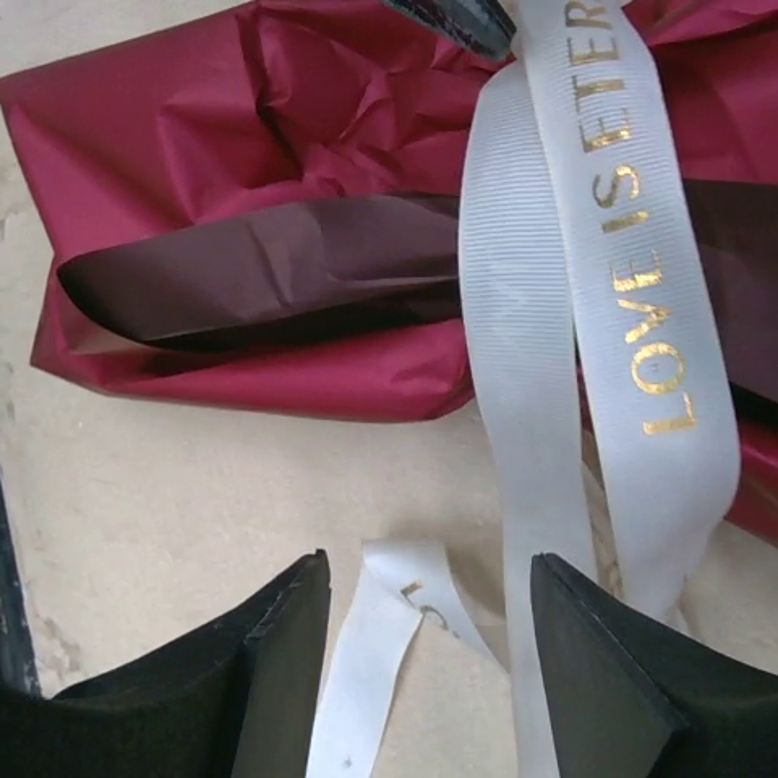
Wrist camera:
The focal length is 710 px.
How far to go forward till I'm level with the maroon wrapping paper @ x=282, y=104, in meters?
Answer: 0.108 m or so.
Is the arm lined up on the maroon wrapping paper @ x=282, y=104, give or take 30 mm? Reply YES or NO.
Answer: NO
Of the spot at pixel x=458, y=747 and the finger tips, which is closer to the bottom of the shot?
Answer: The spot at pixel x=458, y=747 is closer to the bottom edge than the finger tips.
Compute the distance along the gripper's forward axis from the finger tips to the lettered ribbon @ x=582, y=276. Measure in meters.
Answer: Around 0.031 m to go.
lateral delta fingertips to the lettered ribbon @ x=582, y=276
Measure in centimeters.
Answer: It comes to 3.0 cm to the right.
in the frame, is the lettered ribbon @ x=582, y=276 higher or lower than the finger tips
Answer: The lettered ribbon @ x=582, y=276 is higher in the frame.
